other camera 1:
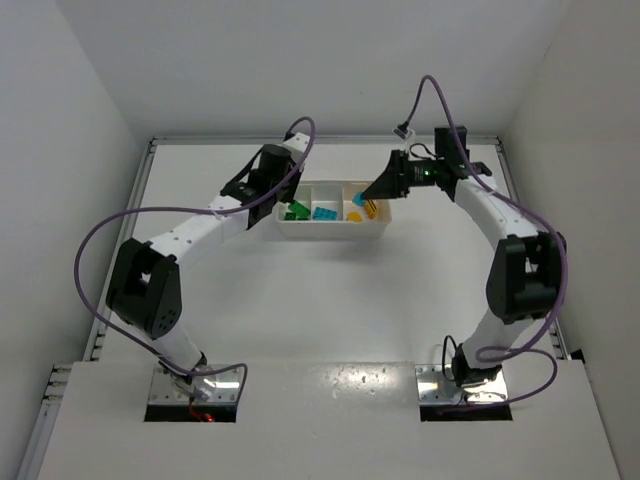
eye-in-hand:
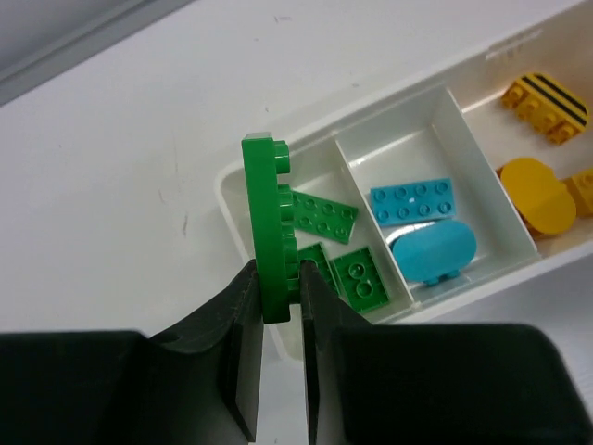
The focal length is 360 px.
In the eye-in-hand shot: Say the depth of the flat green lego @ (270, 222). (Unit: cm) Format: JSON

{"value_cm": 12.9}

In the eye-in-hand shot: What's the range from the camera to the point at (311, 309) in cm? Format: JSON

{"value_cm": 9.3}

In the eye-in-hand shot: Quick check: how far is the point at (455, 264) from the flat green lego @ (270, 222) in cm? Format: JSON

{"value_cm": 19.0}

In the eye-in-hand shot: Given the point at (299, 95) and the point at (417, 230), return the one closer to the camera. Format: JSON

{"value": "point at (417, 230)"}

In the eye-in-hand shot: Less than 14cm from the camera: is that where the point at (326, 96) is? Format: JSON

{"value": false}

